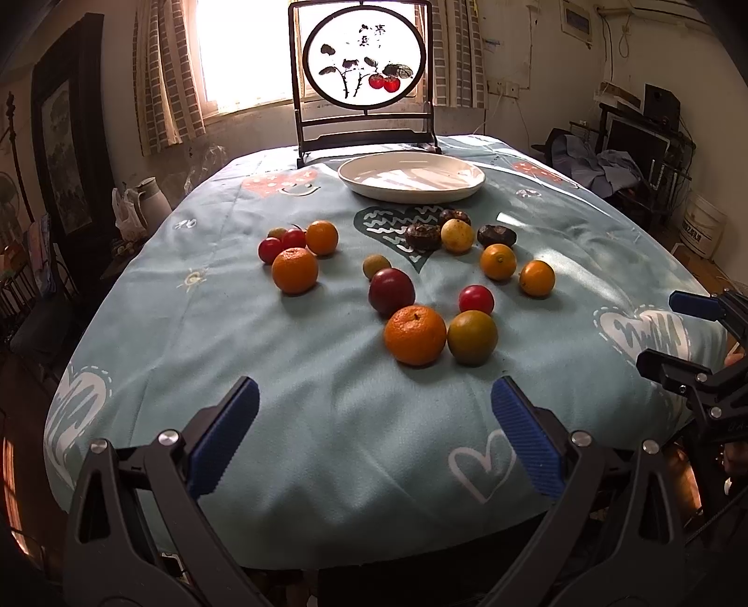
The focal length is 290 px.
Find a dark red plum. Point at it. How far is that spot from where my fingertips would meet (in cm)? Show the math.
Where the fingertips would meet: at (373, 370), depth ≈ 13.1 cm
Dark red plum: at (391, 292), depth ≈ 22.8 cm
Forward = object depth − fingertip depth = 22.8 − 13.1 = 9.7 cm
Right of the fingertips ≈ 1.4 cm
Down from the fingertips ≈ -3.8 cm
Distance = √(forward² + right² + down²) = √(9.7² + 1.4² + (-3.8)²) = 10.5 cm
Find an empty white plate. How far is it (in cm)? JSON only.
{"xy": [412, 175], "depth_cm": 51.4}
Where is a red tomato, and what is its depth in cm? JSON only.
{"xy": [476, 299], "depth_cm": 22.5}
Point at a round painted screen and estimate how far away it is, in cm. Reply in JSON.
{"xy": [363, 63], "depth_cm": 53.6}
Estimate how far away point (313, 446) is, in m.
0.15
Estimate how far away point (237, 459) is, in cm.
14.0
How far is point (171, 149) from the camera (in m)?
1.03
